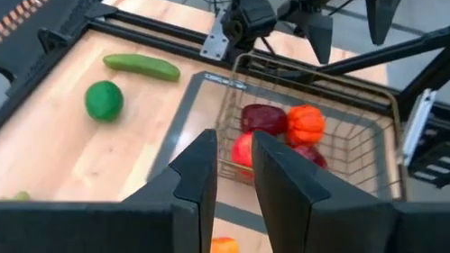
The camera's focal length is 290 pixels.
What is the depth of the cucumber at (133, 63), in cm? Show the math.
True size ≈ 16.1 cm
Endpoints: (105, 57), (179, 73)
Size in pixels = √((179 - 105)² + (73 - 57)²) = 76 px
Depth = focal length · true size / size in pixels = 290 · 16.1 / 76 = 61.4 cm
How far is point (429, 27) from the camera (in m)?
2.310
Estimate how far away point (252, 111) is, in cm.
53.3
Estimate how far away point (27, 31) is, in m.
1.798
